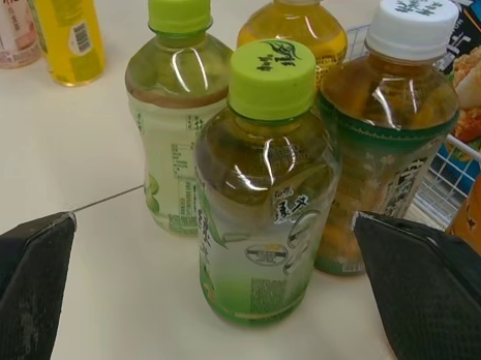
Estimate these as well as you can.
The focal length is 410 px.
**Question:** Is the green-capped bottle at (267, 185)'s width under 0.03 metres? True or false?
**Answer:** False.

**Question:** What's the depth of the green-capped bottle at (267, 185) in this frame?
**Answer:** It's roughly 155 millimetres from the lens.

